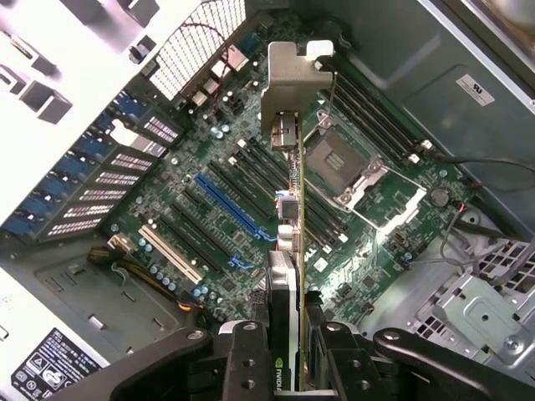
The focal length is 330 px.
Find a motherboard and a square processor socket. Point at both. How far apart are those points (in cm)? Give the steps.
Motherboard: pixel (199, 220), depth ~ 36.6 cm
Square processor socket: pixel (331, 159), depth ~ 36.4 cm
Offset across the image ~ 16.2 cm
Depth offset = 36.6 - 36.4 = 0.2 cm
Total distance = sqrt(offset across the image**2 + depth offset**2) = sqrt(16.2**2 + 0.2**2) = 16.2 cm
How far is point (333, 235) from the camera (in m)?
0.365
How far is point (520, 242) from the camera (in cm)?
35.3
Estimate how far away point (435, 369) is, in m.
0.087
